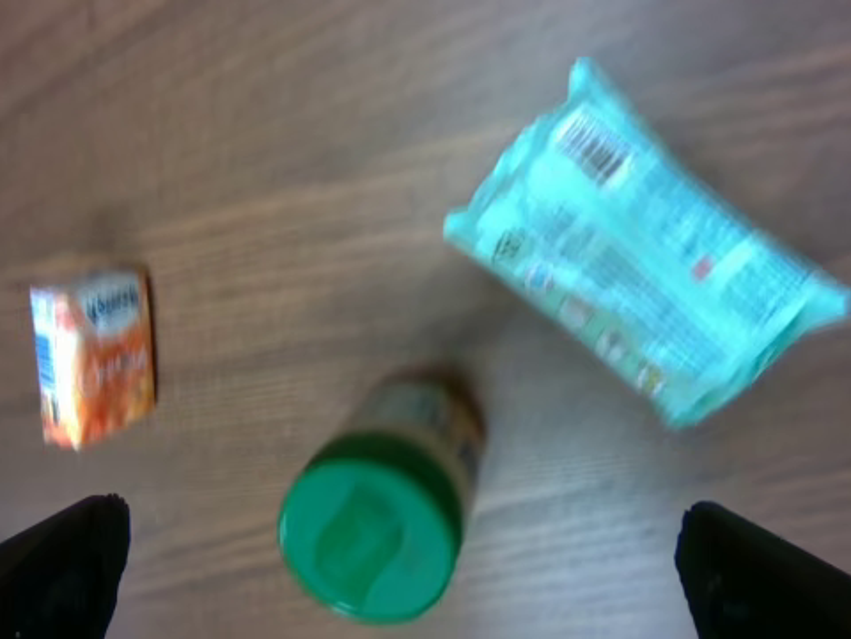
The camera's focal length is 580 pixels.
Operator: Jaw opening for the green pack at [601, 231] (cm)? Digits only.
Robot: 6.9
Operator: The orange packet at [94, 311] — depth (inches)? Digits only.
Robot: 10.3
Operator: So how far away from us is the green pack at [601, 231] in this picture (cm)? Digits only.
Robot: 21.0
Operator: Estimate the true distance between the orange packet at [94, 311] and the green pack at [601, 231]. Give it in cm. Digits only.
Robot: 22.1
